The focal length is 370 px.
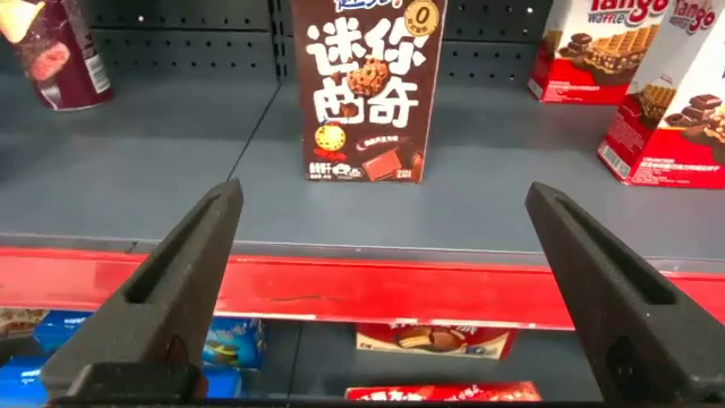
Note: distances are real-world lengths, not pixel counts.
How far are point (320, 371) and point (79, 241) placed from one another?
0.454 meters

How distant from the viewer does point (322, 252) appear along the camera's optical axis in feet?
0.764

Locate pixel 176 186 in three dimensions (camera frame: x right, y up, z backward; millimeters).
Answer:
(-139, 13, -281)

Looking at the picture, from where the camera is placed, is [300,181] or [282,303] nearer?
[282,303]

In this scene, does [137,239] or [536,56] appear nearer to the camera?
[137,239]

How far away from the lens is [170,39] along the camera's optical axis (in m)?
0.461

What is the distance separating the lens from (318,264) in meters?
0.227

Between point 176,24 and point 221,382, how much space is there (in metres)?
0.445

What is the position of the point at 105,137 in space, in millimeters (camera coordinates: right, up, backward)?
(-236, 61, -344)

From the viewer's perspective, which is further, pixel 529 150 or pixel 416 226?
pixel 529 150

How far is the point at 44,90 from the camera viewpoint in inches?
14.69

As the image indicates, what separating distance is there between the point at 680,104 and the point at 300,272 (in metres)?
0.277

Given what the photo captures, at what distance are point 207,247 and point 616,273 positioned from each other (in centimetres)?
9.7

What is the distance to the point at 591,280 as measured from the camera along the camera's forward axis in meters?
0.089

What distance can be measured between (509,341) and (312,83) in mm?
536

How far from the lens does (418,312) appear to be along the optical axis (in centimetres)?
23.6

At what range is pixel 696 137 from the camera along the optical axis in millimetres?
263

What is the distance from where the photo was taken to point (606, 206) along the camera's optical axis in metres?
0.269

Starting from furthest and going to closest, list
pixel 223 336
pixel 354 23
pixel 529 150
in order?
pixel 223 336 > pixel 529 150 > pixel 354 23

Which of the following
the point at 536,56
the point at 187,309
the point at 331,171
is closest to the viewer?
the point at 187,309

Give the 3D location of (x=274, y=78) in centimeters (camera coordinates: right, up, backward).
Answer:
(-11.0, 16.0, -47.7)

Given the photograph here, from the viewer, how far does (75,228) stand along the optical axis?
24.2cm

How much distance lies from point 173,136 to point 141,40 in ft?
0.684
